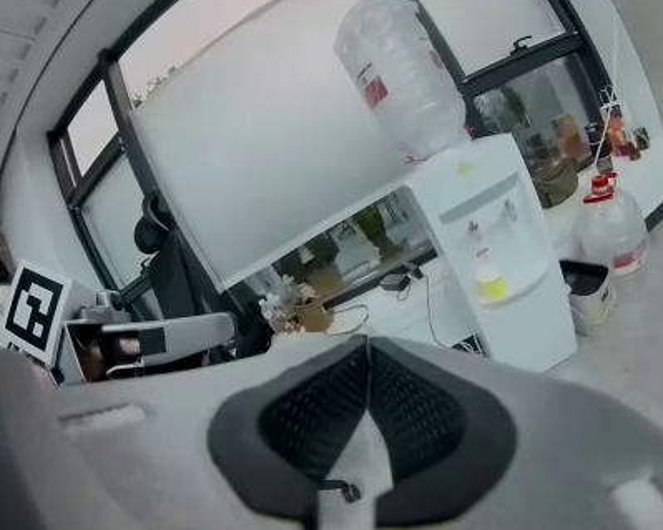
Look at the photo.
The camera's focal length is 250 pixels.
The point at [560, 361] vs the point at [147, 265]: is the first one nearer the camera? Yes.
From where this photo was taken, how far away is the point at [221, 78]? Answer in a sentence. From where the picture was taken, the point at [221, 78] is about 1.13 meters away.
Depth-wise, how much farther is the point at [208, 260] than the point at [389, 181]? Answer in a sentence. Subtracting the depth of the point at [389, 181] from that of the point at [208, 260] gives 0.33 meters.
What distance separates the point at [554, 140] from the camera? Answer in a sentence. The z-distance from the camera to the point at [554, 140] is 1.02 meters.
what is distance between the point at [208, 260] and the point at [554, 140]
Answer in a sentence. As the crow flies, the point at [208, 260] to the point at [554, 140] is 2.24 meters.
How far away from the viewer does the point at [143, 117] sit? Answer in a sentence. The point at [143, 117] sits 1.28 meters from the camera.
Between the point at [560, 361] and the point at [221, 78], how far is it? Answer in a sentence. The point at [560, 361] lies at a distance from the point at [221, 78] of about 2.06 meters.
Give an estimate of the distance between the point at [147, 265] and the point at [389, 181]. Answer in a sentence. Taking depth into account, the point at [147, 265] and the point at [389, 181] are 1.71 meters apart.
